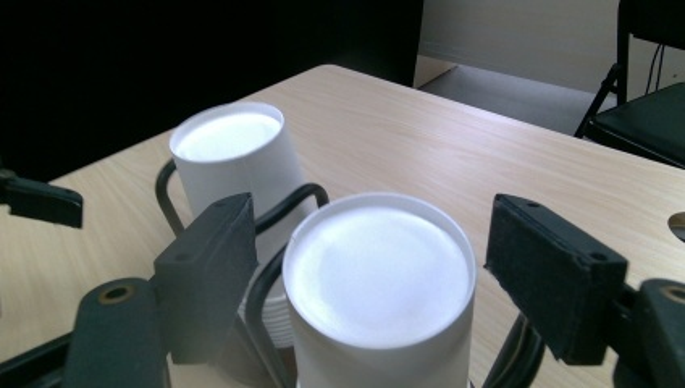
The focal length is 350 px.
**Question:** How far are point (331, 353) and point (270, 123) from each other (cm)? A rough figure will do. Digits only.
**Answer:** 11

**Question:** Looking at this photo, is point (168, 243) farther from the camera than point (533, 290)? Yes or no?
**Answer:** yes

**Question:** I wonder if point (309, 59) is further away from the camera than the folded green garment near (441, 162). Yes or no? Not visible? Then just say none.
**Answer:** none

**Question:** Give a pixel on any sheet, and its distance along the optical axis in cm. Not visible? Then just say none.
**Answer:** none

